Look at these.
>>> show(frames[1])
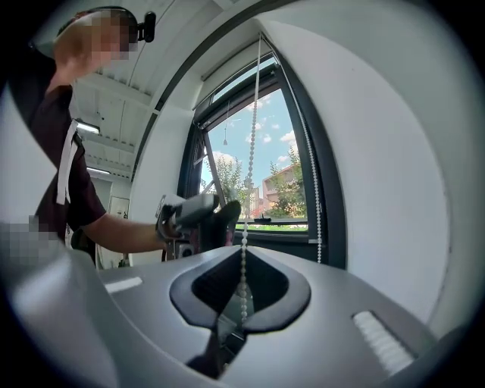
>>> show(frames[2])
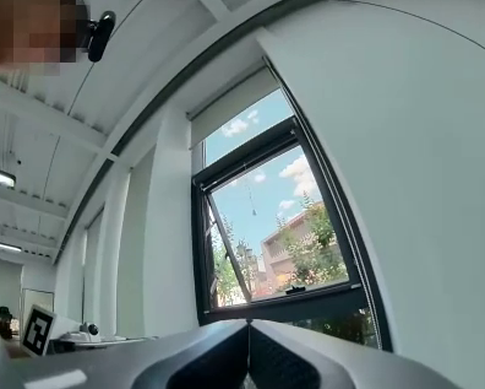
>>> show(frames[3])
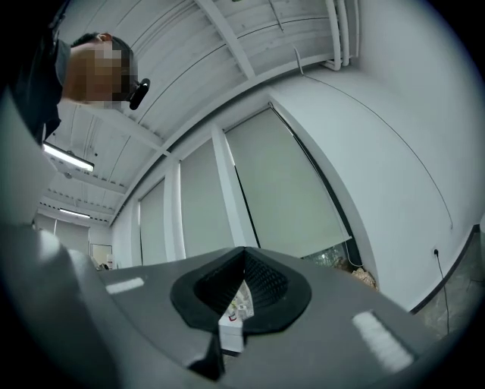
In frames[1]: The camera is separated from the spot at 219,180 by 835 mm.
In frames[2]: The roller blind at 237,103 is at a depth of 1188 mm.
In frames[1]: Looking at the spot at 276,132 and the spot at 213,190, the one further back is the spot at 213,190.
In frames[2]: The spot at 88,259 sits 2030 mm from the camera.
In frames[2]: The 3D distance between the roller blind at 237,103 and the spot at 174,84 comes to 646 mm.
